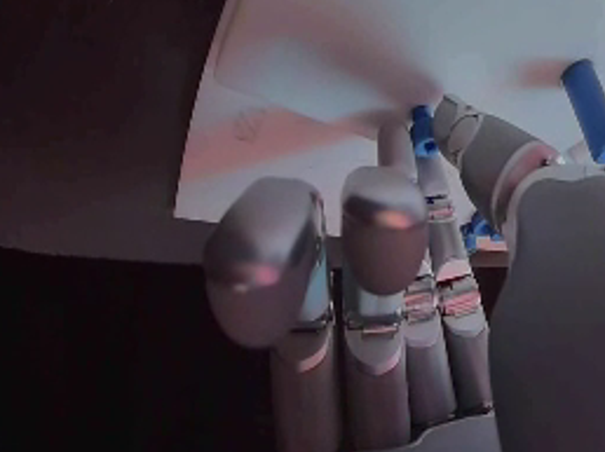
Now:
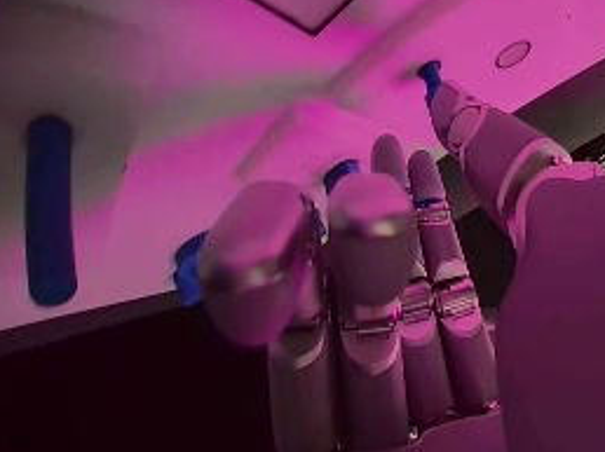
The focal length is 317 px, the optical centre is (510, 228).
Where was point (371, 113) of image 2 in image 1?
out of view
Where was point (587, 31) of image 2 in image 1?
out of view
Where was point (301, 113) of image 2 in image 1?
out of view
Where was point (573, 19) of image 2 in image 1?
out of view
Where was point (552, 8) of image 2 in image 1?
out of view
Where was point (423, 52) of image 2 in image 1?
out of view
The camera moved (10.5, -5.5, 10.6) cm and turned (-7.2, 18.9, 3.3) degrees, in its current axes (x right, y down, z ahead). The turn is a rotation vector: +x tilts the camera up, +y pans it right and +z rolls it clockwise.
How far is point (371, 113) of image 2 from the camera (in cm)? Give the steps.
In image 1: out of view, so can't triangulate
Depth ~ 15.1 cm
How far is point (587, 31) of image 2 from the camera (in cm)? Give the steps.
In image 1: out of view, so can't triangulate
Depth ~ 19.9 cm
